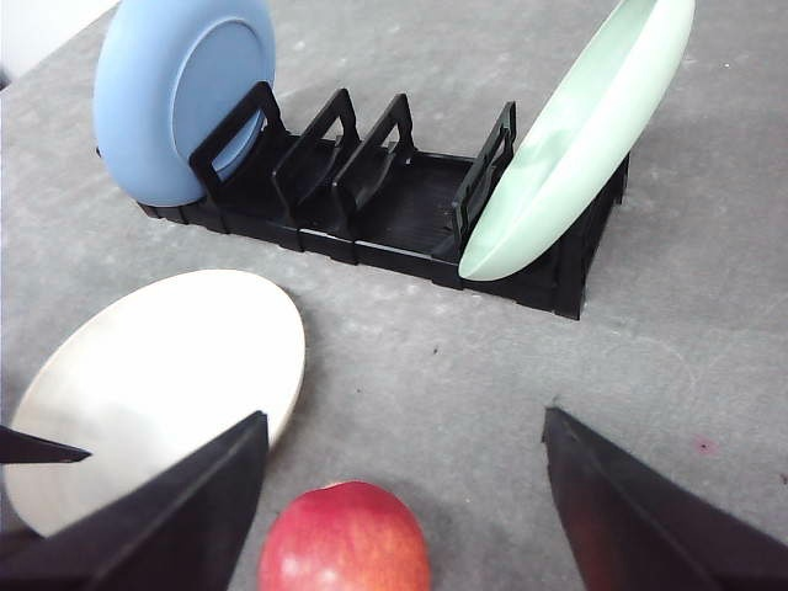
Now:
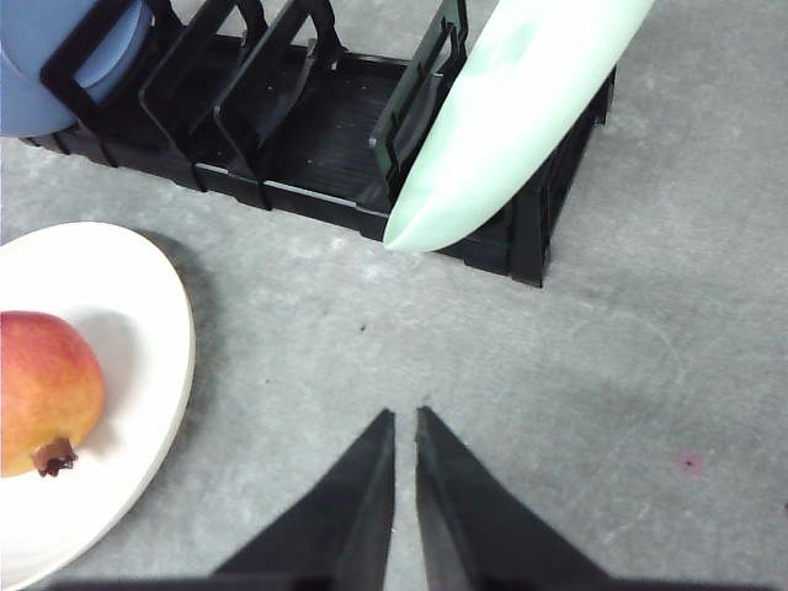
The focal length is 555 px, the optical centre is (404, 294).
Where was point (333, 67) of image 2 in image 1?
[407, 161]
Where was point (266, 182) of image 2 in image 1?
[357, 242]
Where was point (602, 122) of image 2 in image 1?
[619, 202]
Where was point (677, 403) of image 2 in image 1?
[691, 402]
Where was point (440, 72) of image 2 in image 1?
[494, 164]
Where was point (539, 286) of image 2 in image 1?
[577, 319]
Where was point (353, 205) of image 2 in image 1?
[429, 257]
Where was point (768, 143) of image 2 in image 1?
[749, 217]
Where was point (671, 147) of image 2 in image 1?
[674, 220]
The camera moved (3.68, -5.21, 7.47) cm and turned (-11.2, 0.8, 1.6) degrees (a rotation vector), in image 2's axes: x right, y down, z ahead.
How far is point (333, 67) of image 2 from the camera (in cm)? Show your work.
Match in image 1: (407, 161)
Lens distortion: small
Corrected for the turn = (407, 161) rotated by (11.2, -0.8, -1.6) degrees = (394, 39)
Shift in x = 394 − 333 = 61 px
Pixels from centre = 394 − 404 = -10 px
Depth = (focal length × move right − pixels from centre × move ahead) / shift = (555 × 3.68 − (-10) × 7.47) / 61 = (2042.4 − (-74.7)) / 61 = 2117.1 / 61 = 34.7 cm
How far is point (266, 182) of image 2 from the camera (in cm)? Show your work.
Match in image 1: (357, 242)
Lens distortion: small
Corrected for the turn = (357, 242) rotated by (11.2, -0.8, -1.6) degrees = (344, 130)
Shift in x = 344 − 266 = 78 px
Pixels from centre = 344 − 404 = -60 px
Depth = (focal length × move right − pixels from centre × move ahead) / shift = (555 × 3.68 − (-60) × 7.47) / 78 = (2042.4 − (-448.2)) / 78 = 2490.6 / 78 = 31.9 cm
